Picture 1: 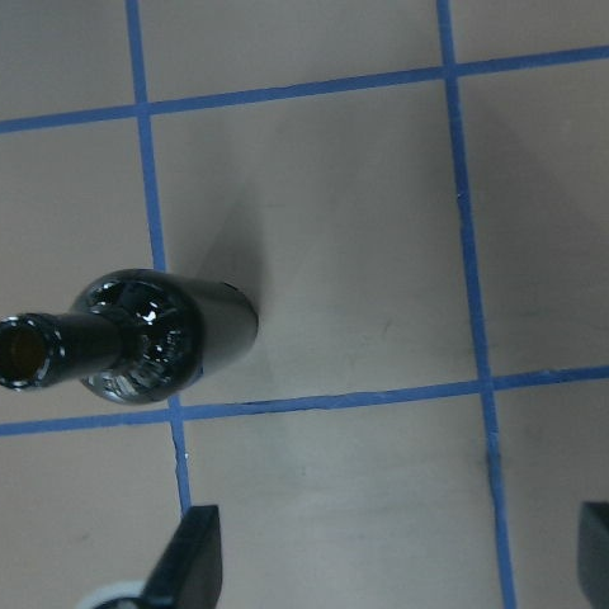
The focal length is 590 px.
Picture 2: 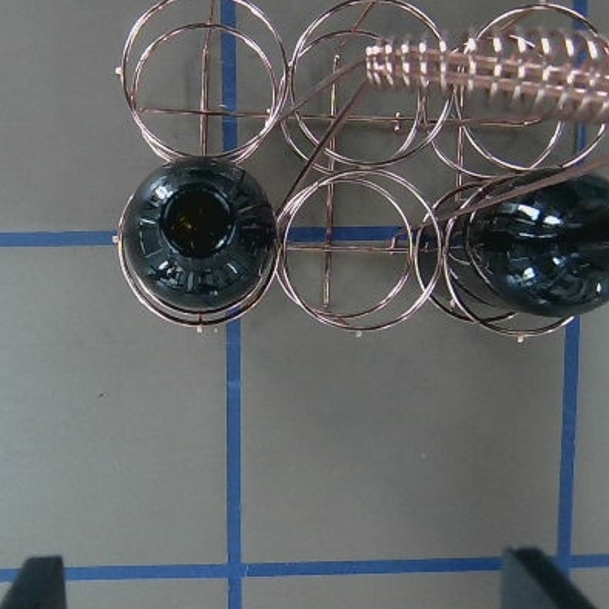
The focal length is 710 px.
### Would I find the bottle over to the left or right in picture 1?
left

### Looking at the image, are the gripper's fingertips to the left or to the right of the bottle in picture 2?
left

